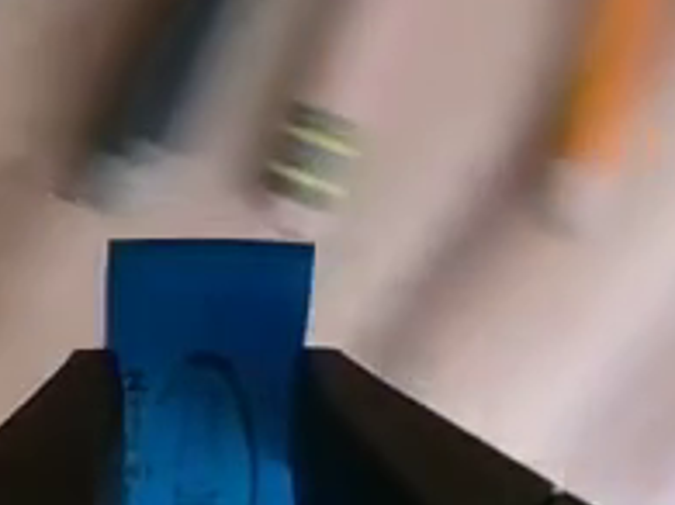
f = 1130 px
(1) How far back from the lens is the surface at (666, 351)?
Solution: 21.7 centimetres, roughly.
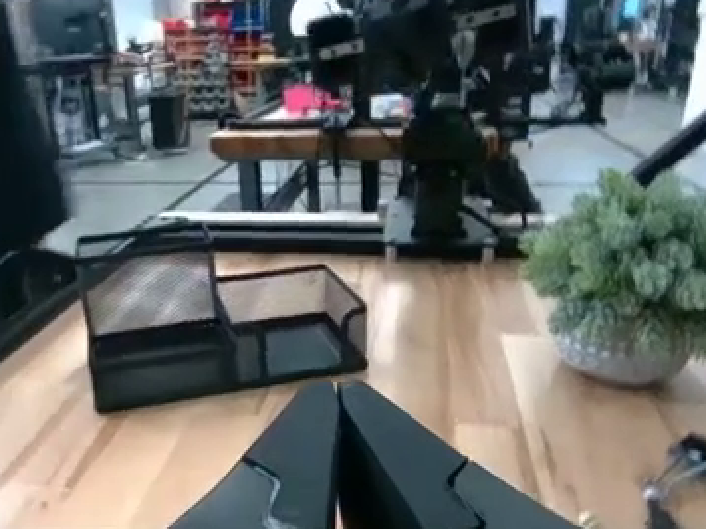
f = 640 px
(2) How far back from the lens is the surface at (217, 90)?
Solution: 440.3 centimetres, roughly.
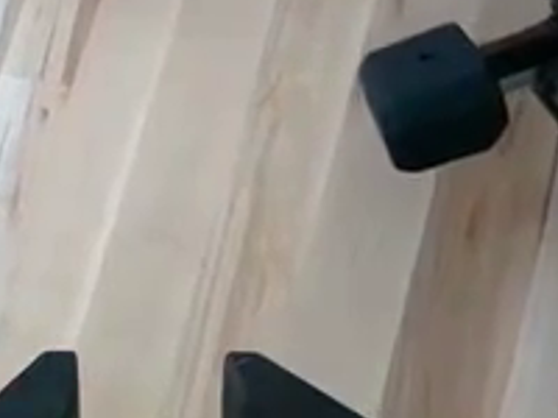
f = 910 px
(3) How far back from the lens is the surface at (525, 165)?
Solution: 39.1 centimetres, roughly.
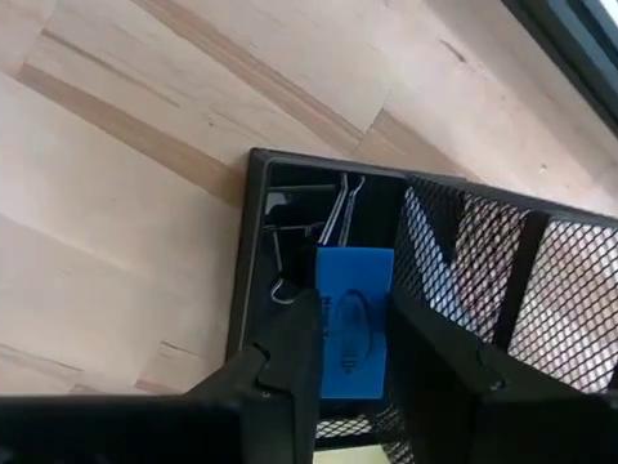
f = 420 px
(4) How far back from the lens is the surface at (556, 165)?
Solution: 22.8 centimetres, roughly.
